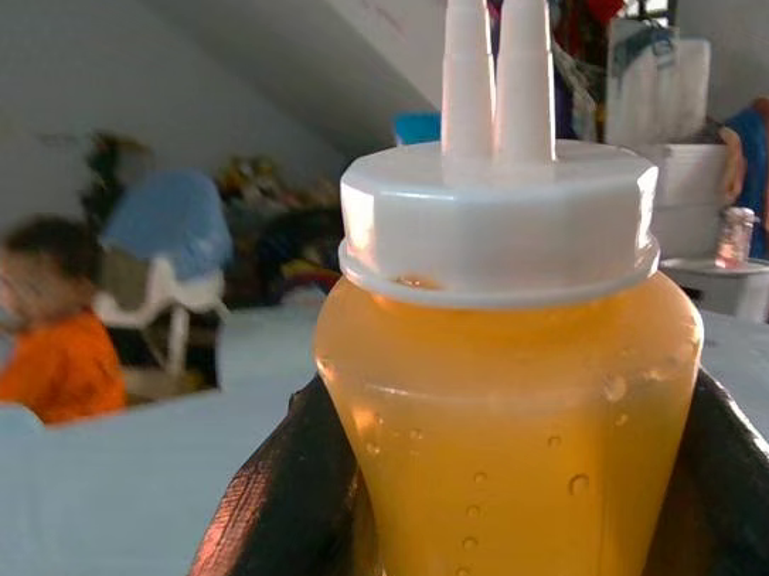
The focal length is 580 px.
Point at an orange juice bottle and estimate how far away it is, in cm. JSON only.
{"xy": [507, 409], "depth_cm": 5.6}
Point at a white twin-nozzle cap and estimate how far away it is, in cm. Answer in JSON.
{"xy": [426, 239], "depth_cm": 5.7}
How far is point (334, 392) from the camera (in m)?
0.06
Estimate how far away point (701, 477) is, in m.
0.06
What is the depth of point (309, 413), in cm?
6.5
